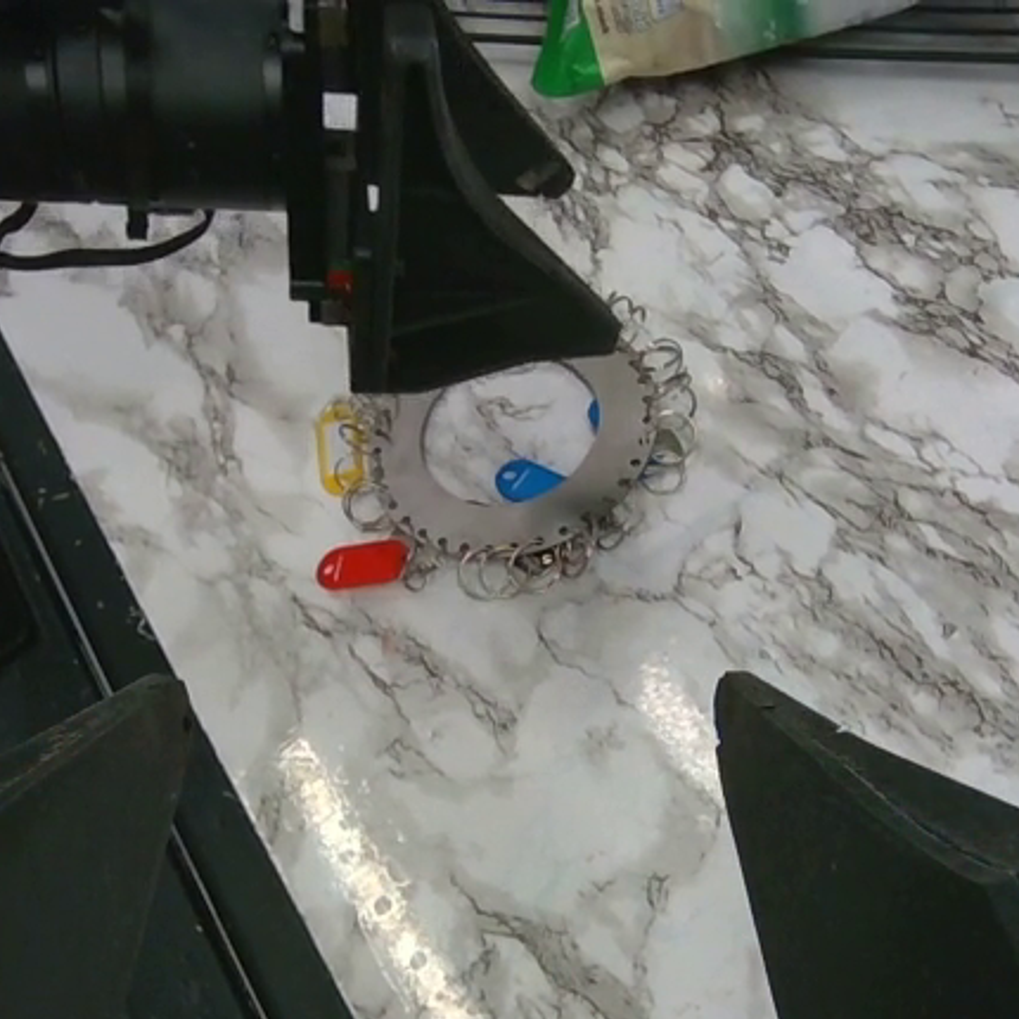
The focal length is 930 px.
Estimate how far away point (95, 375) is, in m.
0.532
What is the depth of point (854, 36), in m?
0.471
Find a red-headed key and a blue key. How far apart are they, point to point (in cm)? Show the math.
Red-headed key: pixel (351, 567), depth ≈ 42.9 cm
Blue key: pixel (527, 479), depth ≈ 42.7 cm
Gap in the image plane ≈ 9.0 cm
Depth gap = 42.9 - 42.7 = 0.2 cm
Distance = √(gap in the image plane² + depth gap²) = √(9.0² + 0.2²) = 9.0 cm
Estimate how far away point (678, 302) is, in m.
0.451
